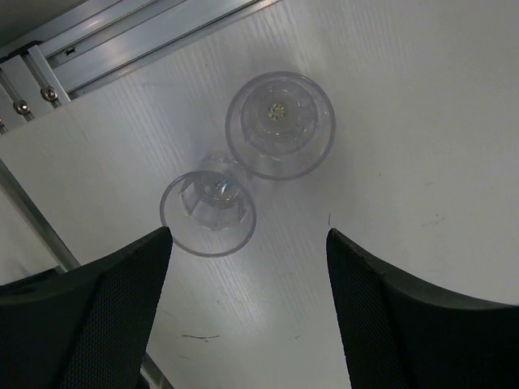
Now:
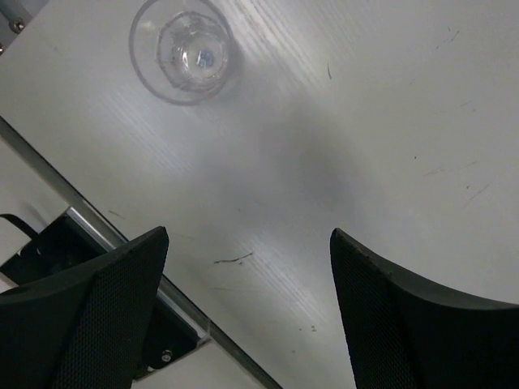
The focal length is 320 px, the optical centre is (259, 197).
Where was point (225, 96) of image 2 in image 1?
[232, 213]
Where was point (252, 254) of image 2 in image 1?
[219, 336]
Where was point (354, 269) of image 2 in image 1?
on the gripper
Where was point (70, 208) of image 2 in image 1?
[58, 266]
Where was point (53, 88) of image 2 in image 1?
[71, 163]
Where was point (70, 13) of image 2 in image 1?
[107, 108]
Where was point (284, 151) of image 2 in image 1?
[271, 269]
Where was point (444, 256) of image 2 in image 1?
hidden
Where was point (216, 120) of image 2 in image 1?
[219, 230]
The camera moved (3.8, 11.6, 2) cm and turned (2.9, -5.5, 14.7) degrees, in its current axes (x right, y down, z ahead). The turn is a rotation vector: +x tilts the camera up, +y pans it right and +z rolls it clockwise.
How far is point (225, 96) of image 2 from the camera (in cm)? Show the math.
In image 1: (232, 213)
Lens distortion: small
Corrected for the turn = (232, 213) rotated by (-2.9, 5.5, -14.7) degrees = (269, 231)
Shift in y = 231 - 96 = 135 px
Pixels from centre = 231 - 197 = 34 px
Depth = (focal length * move down - pixels from centre * move ahead) / shift = (320 * 11.6 - 34 * 2) / 135 = (3712 - 68) / 135 = 3644 / 135 = 27.0 cm
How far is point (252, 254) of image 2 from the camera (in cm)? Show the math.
In image 1: (219, 336)
Lens distortion: small
Corrected for the turn = (219, 336) rotated by (-2.9, 5.5, -14.7) degrees = (288, 357)
Shift in y = 357 - 254 = 103 px
Pixels from centre = 357 - 197 = 160 px
Depth = (focal length * move down - pixels from centre * move ahead) / shift = (320 * 11.6 - 160 * 2) / 103 = (3712 - 320) / 103 = 3392 / 103 = 32.9 cm
